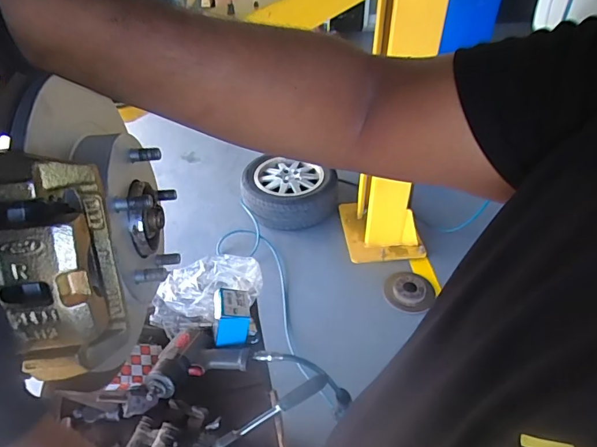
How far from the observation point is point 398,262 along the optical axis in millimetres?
2267

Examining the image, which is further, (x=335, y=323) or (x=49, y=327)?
(x=335, y=323)

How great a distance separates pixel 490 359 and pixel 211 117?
239 mm

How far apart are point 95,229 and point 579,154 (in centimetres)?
30.3

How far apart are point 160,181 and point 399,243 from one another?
1.34 meters

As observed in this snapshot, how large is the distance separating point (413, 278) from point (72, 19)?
206.8 centimetres

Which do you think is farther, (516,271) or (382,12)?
(382,12)

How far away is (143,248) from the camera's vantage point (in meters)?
0.38

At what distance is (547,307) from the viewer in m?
0.21

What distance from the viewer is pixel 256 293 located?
3.263ft

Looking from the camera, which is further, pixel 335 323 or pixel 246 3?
pixel 335 323

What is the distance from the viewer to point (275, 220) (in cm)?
241.6

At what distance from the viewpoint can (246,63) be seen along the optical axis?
0.930 ft

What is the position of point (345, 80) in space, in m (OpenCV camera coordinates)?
(0.035, -0.105, 0.317)

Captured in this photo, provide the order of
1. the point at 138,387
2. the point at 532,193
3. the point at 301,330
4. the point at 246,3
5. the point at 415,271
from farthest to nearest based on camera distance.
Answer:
the point at 415,271
the point at 301,330
the point at 246,3
the point at 138,387
the point at 532,193

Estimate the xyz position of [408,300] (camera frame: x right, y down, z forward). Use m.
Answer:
(0.531, 0.372, 2.037)

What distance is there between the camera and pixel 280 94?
0.30 meters

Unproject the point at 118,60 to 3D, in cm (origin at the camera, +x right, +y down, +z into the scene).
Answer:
(-11.1, -10.1, 26.8)

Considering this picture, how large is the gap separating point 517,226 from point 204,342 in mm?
766

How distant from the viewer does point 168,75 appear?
0.28 m

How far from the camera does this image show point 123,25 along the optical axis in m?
0.26

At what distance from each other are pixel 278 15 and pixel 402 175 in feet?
2.73

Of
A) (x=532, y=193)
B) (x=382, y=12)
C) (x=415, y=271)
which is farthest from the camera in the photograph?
(x=415, y=271)
